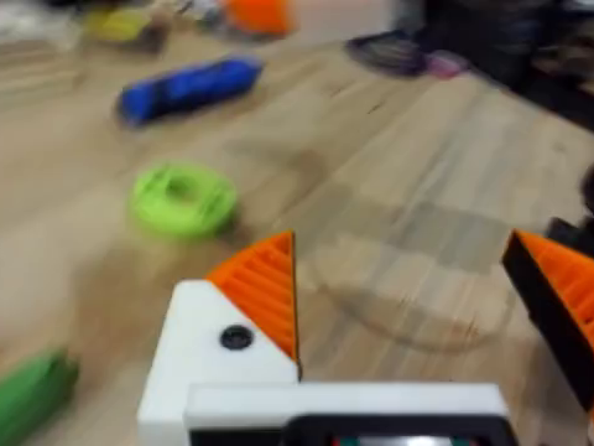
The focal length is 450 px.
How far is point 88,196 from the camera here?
15.27 inches

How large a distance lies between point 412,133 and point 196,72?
312 millimetres

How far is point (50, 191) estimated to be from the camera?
0.381 meters

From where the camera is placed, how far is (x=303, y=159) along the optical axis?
0.520 meters

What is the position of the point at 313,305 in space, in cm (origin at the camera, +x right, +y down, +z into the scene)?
(1.4, 6.7, 36.8)

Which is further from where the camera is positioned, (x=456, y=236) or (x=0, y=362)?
(x=456, y=236)

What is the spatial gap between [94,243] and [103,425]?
5.68 inches

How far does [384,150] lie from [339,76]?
0.202m

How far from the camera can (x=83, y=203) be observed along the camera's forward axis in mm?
381

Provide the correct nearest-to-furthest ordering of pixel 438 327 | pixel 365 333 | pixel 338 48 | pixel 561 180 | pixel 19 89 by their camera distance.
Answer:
pixel 365 333 → pixel 438 327 → pixel 19 89 → pixel 561 180 → pixel 338 48

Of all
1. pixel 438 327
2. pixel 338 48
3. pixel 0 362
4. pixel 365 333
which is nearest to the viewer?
pixel 0 362

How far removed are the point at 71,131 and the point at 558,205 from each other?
0.601 meters

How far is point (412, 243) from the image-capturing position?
461 mm

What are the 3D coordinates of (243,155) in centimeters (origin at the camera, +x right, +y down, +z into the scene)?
(-5.9, -7.4, 49.5)

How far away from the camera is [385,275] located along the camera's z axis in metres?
0.417

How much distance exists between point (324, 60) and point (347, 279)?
0.486m

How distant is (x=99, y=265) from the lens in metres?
0.340

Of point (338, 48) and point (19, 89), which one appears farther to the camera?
point (338, 48)

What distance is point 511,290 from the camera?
0.450 meters

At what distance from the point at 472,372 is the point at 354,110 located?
40.4 cm

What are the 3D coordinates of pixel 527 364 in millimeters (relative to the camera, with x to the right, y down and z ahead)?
(198, 122, 386)

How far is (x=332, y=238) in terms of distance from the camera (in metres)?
0.434

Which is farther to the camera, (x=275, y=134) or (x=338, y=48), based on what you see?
(x=338, y=48)
